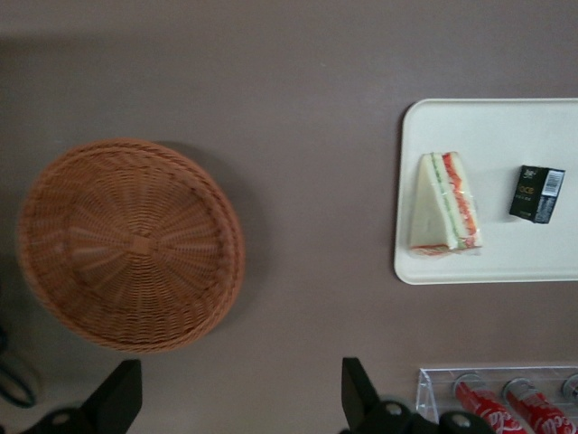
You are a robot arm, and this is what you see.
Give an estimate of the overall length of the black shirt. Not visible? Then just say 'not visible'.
not visible
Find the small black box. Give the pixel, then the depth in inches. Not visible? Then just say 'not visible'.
(537,193), 18.1 inches
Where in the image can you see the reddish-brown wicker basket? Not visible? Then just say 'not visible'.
(130,244)
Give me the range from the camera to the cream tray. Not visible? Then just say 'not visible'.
20.9 inches
